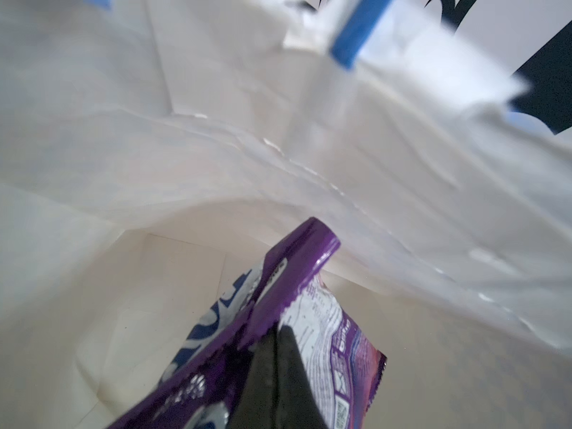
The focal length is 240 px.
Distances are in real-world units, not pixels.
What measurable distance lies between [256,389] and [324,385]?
0.148ft

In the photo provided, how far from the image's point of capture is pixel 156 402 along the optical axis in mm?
71

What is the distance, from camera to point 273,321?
8.1 centimetres

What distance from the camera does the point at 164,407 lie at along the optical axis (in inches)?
2.87

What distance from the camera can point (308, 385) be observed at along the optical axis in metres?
0.068

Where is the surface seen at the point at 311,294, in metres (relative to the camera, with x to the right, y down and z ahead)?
(0.010, 0.031, 0.101)

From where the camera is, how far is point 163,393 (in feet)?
0.237

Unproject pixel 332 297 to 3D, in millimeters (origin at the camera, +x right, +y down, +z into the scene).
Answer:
(21, 35, 111)

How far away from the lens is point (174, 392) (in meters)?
0.073

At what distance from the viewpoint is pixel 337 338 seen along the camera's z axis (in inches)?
4.33

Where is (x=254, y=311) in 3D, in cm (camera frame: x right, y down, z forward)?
(-1.1, 3.1, 8.4)

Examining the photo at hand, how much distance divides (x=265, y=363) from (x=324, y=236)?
0.047 metres

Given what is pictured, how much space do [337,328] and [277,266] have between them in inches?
1.65

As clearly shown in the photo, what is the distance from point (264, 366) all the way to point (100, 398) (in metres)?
0.255

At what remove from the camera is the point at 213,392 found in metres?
0.077

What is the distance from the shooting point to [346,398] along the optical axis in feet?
0.351
